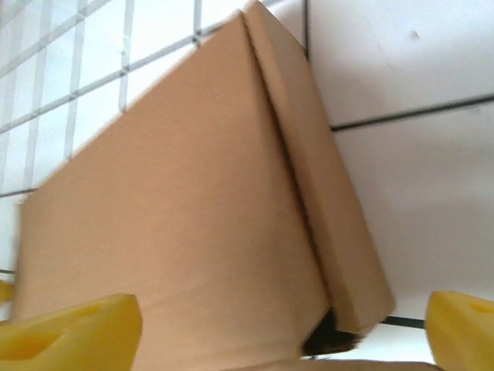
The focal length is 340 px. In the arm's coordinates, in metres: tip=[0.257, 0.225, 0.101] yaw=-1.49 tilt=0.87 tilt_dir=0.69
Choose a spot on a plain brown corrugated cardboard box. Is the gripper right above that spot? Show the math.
Plain brown corrugated cardboard box: at (211, 206)
Where the gripper would land: (353, 295)
Offset right in the image ≈ -0.058 m
Offset up in the image ≈ 0.039 m
Image right, in the arm's axes = (cos(yaw), sin(yaw)) = (cos(-1.49), sin(-1.49)) = (0.081, -0.997)
Image up, in the arm's axes = (-sin(yaw), cos(yaw)) = (0.997, 0.081)
Move = offset right · image right + offset up · image up = -0.058 · (0.081, -0.997) + 0.039 · (0.997, 0.081) = (0.034, 0.061) m
New position = tip + move = (0.257, 0.225) + (0.034, 0.061) = (0.291, 0.286) m
Distance to move = √(0.034² + 0.061²) = 0.070 m
Lined up (within 0.02 m)? 0.070 ≥ 0.02, so no
